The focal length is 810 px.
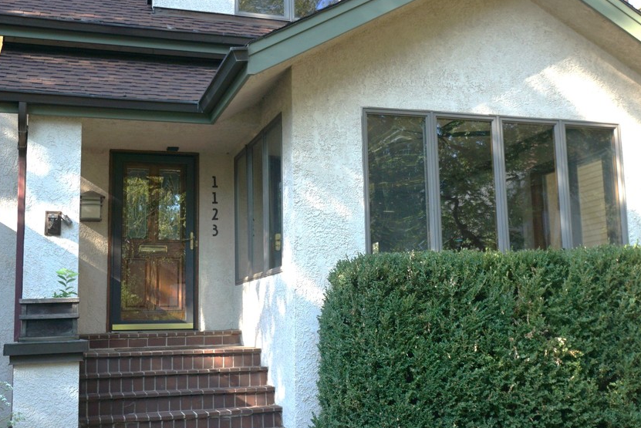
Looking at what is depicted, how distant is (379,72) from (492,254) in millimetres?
2351

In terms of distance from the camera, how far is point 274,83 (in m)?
8.61

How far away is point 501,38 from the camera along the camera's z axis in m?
8.98

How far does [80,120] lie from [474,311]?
4503 millimetres

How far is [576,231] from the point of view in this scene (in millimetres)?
8863

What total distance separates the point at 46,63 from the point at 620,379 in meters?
7.04

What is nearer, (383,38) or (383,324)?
(383,324)

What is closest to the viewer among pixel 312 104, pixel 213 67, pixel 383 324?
pixel 383 324

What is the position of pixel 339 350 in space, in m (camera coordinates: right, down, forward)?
(0.18, 1.19, 7.10)

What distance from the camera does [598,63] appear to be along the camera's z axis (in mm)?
9270

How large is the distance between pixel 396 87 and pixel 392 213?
1343 millimetres

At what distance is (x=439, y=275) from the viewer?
23.6 ft

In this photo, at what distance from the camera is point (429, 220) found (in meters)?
8.42

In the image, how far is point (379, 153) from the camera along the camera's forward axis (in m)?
8.46

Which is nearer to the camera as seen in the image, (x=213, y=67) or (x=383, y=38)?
(x=383, y=38)

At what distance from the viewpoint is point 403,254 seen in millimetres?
7317

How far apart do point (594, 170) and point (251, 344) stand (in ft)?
14.7

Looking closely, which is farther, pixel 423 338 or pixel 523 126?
pixel 523 126

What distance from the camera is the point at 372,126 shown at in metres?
8.48

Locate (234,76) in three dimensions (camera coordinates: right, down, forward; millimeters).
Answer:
(-838, -1348, 7988)

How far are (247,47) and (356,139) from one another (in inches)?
59.6

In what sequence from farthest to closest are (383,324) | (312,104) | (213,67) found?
(213,67) → (312,104) → (383,324)

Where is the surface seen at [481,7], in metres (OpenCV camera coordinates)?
(1.81, -2.32, 8.93)
